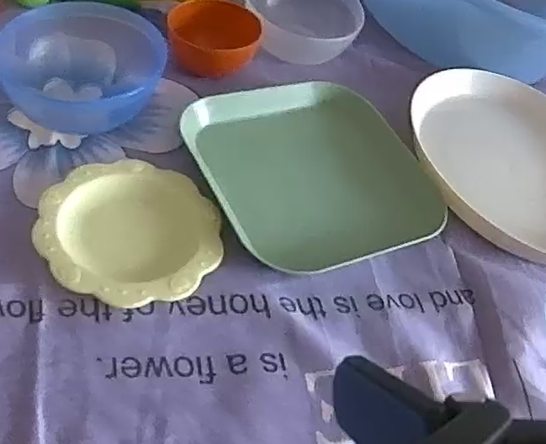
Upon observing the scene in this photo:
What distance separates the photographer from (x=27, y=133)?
35.5 cm

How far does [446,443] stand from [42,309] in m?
0.236

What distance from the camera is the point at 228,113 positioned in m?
0.400

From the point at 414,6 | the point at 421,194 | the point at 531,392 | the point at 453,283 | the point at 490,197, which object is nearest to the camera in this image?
the point at 531,392

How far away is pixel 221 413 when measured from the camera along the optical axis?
0.894 feet

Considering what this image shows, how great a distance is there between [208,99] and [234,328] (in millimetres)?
156

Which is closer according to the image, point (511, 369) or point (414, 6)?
point (511, 369)

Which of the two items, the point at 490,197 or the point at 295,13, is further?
the point at 295,13

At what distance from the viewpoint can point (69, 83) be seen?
39.1 cm

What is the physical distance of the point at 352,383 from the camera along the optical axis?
0.134 m

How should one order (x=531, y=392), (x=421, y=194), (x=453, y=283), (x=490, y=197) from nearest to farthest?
(x=531, y=392), (x=453, y=283), (x=421, y=194), (x=490, y=197)

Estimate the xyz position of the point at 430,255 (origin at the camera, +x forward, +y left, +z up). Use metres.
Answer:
(0.366, -0.095, -0.020)

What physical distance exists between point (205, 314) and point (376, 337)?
0.090 m

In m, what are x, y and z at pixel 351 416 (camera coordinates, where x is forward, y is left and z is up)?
(0.134, -0.019, -0.043)

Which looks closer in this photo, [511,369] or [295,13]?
[511,369]

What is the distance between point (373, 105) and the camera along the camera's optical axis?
0.449 metres

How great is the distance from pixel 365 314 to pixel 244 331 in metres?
0.068

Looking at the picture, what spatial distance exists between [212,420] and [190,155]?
0.168 m

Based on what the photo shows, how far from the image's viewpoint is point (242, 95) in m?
0.399

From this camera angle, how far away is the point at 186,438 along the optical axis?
0.261m

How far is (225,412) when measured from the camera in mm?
274

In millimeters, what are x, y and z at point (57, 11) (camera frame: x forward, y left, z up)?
(371, 135, 137)

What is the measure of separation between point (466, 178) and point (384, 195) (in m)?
0.077
